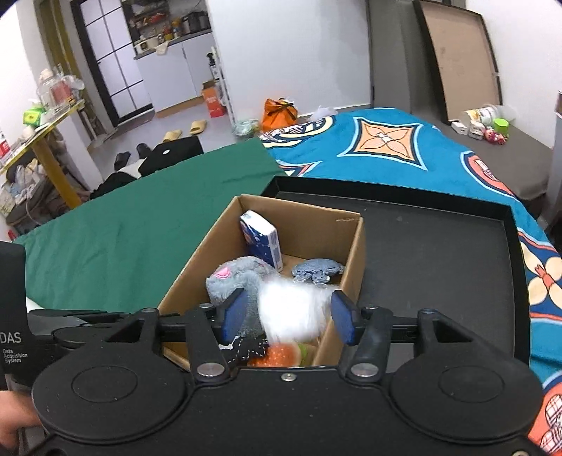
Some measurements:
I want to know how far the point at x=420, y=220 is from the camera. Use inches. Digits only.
14.2
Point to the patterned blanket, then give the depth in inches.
x=404, y=153, 19.3 inches
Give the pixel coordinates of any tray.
x=439, y=245
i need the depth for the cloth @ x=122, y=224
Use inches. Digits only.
19.7
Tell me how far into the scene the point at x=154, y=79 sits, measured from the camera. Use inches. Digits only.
79.8
